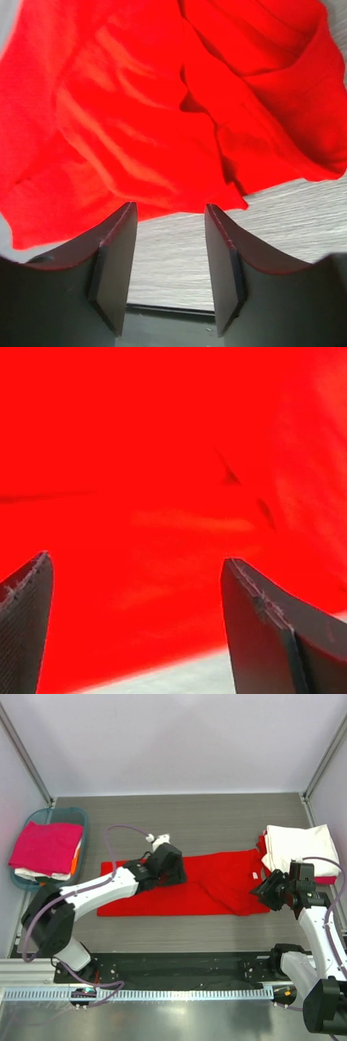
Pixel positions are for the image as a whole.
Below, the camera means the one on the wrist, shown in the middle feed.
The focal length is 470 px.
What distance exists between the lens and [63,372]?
0.694ft

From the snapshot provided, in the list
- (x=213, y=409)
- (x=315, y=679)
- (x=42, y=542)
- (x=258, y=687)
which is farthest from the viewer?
(x=213, y=409)

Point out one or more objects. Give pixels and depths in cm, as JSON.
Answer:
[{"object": "red t-shirt", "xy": [126, 399], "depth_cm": 22.8}]

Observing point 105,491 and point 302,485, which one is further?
point 302,485

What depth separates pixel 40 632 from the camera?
0.429ft

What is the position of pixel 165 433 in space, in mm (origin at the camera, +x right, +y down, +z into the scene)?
(-4, -45, 240)

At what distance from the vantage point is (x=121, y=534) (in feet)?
0.795

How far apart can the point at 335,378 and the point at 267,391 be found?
5.0 centimetres

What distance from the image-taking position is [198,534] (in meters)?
0.263

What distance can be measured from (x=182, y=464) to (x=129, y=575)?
0.216 ft

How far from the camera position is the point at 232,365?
9.74 inches

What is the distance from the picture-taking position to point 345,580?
306 millimetres

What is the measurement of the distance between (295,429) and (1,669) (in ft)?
0.734

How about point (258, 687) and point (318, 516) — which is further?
point (318, 516)

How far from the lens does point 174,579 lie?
0.863ft

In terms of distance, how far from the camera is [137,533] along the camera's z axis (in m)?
0.246

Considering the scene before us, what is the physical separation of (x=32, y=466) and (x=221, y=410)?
4.10 inches

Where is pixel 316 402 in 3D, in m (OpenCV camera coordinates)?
(0.084, -0.070, 0.276)
